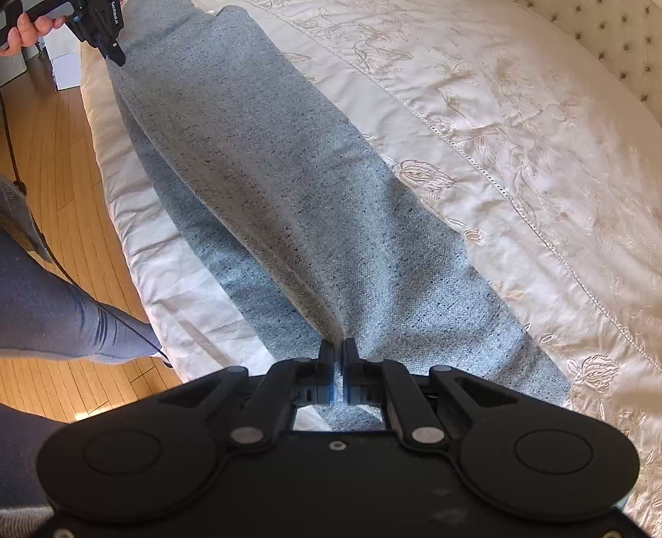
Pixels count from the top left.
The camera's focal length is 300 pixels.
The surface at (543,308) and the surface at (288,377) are 9.1 inches apart.
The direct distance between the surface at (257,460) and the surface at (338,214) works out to 6.8 inches.
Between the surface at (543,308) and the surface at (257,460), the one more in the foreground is the surface at (257,460).
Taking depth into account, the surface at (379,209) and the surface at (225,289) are 4.6 inches apart.
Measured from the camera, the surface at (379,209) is 8.3 inches away.
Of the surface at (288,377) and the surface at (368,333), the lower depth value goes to the surface at (288,377).
